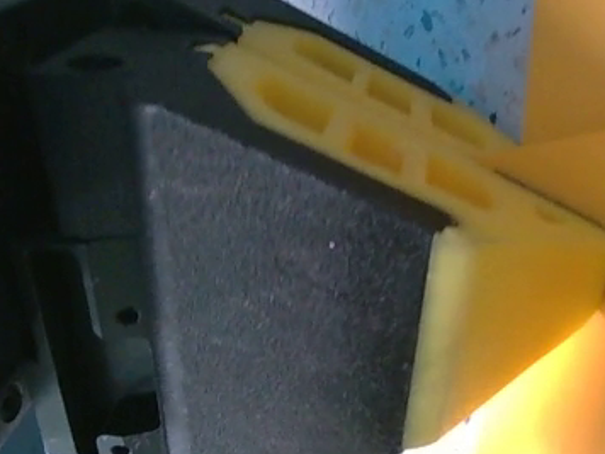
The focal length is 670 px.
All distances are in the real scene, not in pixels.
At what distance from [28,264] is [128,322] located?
0.046 feet

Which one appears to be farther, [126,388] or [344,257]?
[126,388]

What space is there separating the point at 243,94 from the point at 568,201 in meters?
0.054

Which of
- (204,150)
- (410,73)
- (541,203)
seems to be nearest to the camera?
(204,150)

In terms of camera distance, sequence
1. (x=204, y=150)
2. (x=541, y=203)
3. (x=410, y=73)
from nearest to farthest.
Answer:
1. (x=204, y=150)
2. (x=541, y=203)
3. (x=410, y=73)

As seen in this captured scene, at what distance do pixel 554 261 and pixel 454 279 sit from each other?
0.019 metres

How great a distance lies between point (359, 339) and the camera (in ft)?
0.263

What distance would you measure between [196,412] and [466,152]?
0.172ft

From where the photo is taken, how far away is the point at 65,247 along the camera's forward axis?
0.281 feet

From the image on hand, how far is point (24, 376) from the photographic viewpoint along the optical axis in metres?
0.096

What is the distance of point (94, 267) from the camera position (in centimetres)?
8.6

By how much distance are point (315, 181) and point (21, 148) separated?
37 mm

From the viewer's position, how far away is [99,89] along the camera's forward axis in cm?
7.6

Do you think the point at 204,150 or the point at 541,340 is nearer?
the point at 204,150

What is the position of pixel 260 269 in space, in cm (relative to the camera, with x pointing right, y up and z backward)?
(-0.4, -0.5, -7.7)

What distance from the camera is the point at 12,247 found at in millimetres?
85

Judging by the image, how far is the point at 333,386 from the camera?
0.276 ft

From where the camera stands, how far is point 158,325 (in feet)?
0.272

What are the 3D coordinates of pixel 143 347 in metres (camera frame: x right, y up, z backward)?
(-0.023, -0.018, -0.099)

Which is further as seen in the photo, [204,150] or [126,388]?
[126,388]

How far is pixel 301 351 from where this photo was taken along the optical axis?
8.2 centimetres

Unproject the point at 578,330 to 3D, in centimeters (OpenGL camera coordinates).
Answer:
(4.6, -1.7, -10.5)

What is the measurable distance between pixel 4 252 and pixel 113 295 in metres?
0.013
